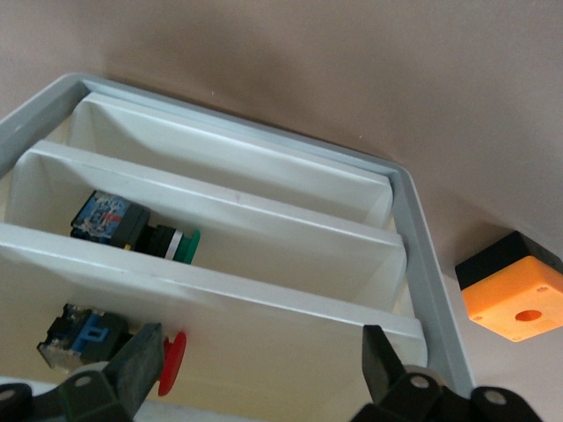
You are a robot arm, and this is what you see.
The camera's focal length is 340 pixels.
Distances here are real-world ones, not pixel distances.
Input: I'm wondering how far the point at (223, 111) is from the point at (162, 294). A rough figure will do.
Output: 162 mm
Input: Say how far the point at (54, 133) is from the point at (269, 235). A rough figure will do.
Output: 161 mm
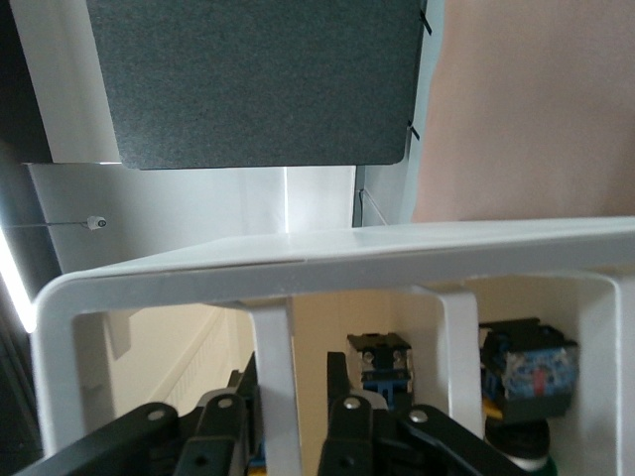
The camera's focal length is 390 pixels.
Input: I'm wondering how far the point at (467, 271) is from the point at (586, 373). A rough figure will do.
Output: 89 mm
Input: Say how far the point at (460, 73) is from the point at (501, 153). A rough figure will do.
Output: 134 mm
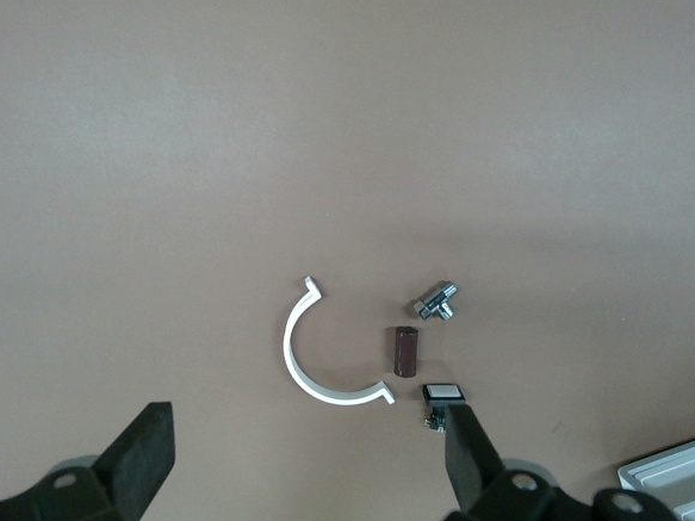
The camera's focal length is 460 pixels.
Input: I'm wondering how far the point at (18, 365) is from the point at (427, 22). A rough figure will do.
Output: 676 mm
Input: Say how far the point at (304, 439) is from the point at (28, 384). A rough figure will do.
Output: 373 mm
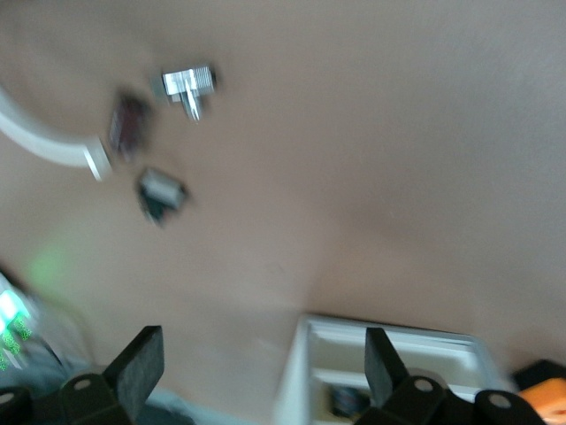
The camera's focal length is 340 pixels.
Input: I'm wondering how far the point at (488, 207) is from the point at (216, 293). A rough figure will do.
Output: 383 mm
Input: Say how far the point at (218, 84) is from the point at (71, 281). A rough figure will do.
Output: 409 mm
